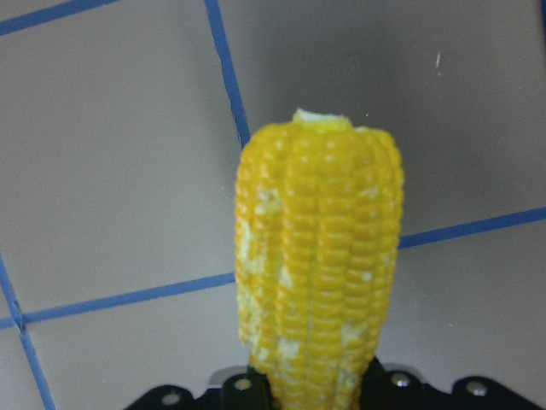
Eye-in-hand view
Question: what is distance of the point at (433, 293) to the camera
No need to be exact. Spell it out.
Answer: Thirty-three centimetres.

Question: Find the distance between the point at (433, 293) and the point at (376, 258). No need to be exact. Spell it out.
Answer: Twenty-five centimetres.

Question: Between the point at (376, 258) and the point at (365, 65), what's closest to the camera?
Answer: The point at (376, 258).

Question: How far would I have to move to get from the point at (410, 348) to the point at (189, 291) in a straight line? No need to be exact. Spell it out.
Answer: Twenty centimetres.

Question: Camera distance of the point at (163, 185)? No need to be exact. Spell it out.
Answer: Thirty-three centimetres.

